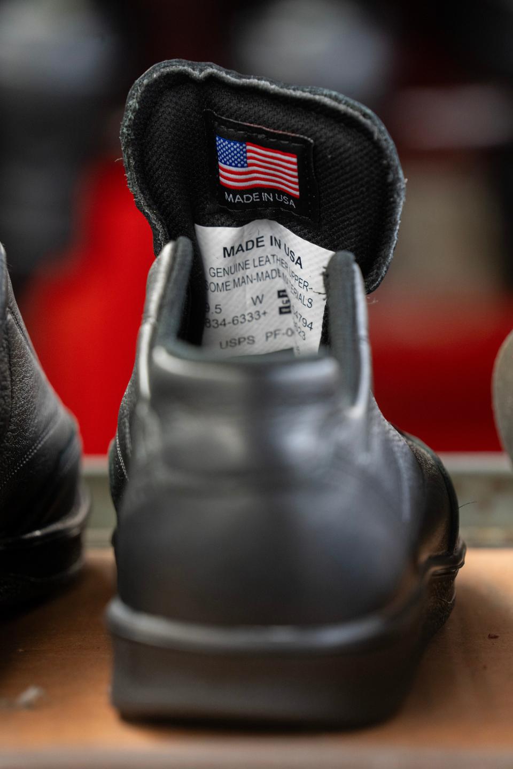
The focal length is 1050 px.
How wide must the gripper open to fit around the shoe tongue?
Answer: Around 8.1cm, I'd say.
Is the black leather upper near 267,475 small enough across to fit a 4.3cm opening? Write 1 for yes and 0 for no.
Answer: 0
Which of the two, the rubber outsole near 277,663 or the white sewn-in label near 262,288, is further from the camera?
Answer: I think the white sewn-in label.
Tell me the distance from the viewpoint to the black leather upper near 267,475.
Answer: The camera is 26.6cm from the black leather upper near 267,475.
